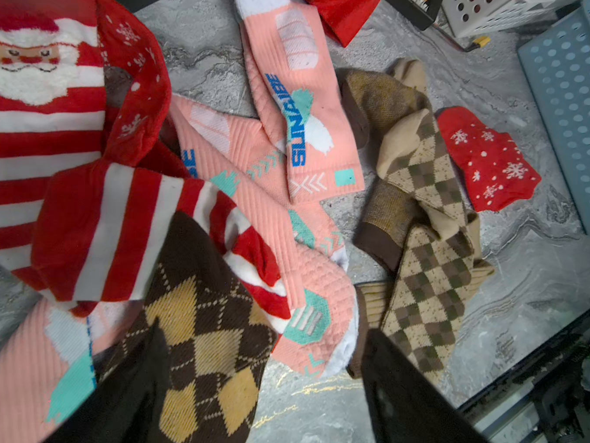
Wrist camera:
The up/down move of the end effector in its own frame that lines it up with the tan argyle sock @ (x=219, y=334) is 0.068 m down.
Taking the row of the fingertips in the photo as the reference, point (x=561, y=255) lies above it.
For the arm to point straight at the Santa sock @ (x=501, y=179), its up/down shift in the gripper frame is 0.064 m down.
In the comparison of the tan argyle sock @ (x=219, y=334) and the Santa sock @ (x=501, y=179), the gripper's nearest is the tan argyle sock.
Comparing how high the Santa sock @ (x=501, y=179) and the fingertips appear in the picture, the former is higher.
